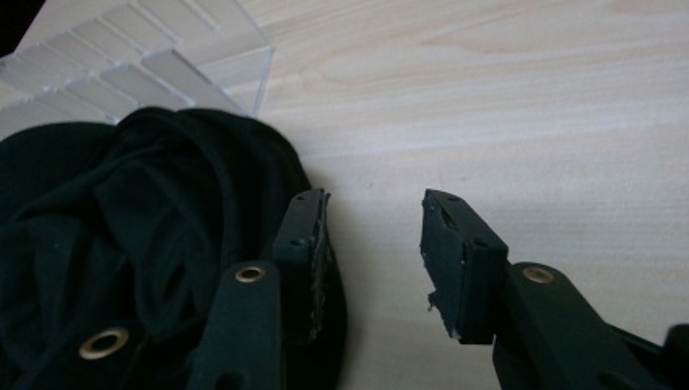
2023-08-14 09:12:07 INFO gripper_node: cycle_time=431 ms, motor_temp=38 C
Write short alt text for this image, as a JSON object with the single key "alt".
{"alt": "An open robot gripper over a pale wood-grain surface, with a dark cloth item and a clear plastic piece to the left"}
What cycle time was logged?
431 ms
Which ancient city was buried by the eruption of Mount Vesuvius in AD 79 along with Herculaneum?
Pompeii was buried along with Herculaneum.
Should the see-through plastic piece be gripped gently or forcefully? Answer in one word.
Gently
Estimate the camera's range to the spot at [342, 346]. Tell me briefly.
The depth of the spot at [342, 346] is 6.0 in.
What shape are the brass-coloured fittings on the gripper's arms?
They are round, like small rings.
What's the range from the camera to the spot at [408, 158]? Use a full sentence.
From the viewpoint of this photo, the spot at [408, 158] is 7.0 in away.
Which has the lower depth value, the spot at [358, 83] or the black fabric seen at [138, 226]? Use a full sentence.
Comparing how far the spot at [358, 83] and the black fabric seen at [138, 226] are from the camera, the nearer is the black fabric seen at [138, 226].
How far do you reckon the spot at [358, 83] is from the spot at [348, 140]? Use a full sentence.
Taking depth into account, the spot at [358, 83] and the spot at [348, 140] are 1.5 in apart.
